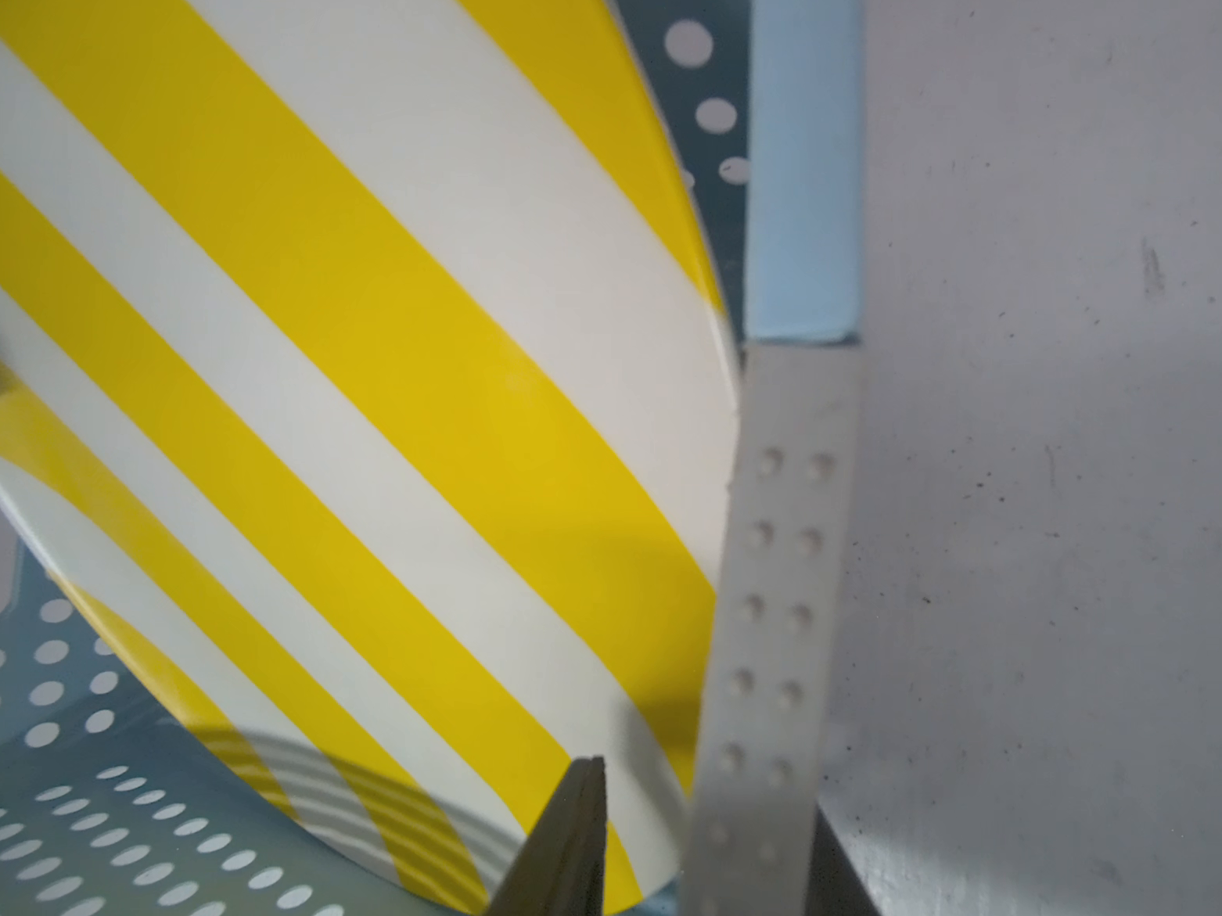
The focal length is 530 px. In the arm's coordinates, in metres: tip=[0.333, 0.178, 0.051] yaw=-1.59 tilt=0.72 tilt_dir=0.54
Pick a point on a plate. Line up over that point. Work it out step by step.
Plate: at (342, 389)
Going straight down, the gripper lands at: (626, 764)
Offset right in the picture ≈ -0.049 m
Offset up in the picture ≈ 0.064 m
Picture right, in the arm's axes = (cos(yaw), sin(yaw)) = (cos(-1.59), sin(-1.59)) = (-0.019, -1.000)
Picture up, in the arm's axes = (-sin(yaw), cos(yaw)) = (1.000, -0.019)
Move = offset right × picture right + offset up × picture up = -0.049 × (-0.019, -1.000) + 0.064 × (1.000, -0.019) = (0.065, 0.048) m
Goal = tip + move = (0.333, 0.178) + (0.065, 0.048) = (0.398, 0.226) m
Length of the move = √(0.065² + 0.048²) = 0.081 m
Lined up to begin with (within 0.02 m)? 0.081 ≥ 0.02, so no
